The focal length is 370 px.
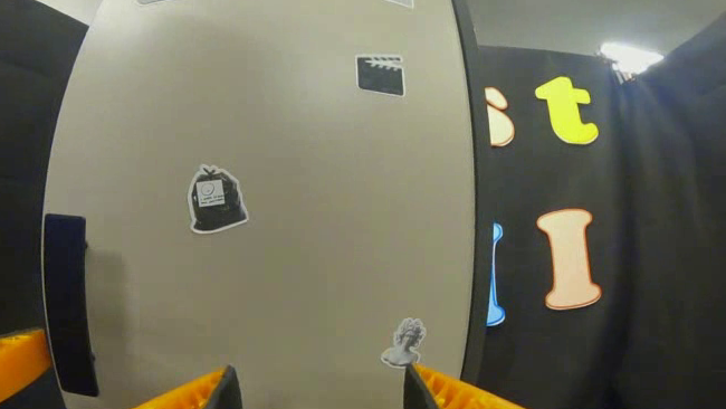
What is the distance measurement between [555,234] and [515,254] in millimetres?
142

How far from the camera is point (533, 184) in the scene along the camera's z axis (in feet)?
3.123

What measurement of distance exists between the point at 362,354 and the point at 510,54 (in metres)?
1.317

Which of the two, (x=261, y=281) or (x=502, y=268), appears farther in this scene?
(x=502, y=268)

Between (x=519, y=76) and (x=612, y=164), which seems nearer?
(x=612, y=164)

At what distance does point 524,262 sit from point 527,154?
367mm

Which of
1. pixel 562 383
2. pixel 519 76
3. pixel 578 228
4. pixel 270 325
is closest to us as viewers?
pixel 270 325

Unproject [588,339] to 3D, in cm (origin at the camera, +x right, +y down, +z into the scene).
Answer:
(62.0, 39.8, 75.4)

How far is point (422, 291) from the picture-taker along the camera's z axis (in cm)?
28.1

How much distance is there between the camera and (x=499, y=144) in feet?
3.331

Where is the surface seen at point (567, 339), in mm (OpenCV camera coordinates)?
(554, 392, 766)

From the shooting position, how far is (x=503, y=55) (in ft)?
3.799

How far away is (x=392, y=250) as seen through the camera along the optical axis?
0.275 metres

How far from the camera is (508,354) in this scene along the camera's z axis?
77.9 cm

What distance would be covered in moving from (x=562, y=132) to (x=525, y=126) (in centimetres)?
13.2

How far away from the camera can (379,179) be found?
279 millimetres

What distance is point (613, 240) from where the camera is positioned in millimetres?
839

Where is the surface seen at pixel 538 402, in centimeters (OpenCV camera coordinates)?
(48.4, 57.8, 71.5)

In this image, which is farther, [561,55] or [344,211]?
[561,55]

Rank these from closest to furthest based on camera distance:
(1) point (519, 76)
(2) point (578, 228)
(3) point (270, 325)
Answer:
(3) point (270, 325), (2) point (578, 228), (1) point (519, 76)

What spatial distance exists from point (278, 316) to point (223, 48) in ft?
0.779

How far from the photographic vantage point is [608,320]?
75.9cm

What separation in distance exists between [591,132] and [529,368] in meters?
0.836
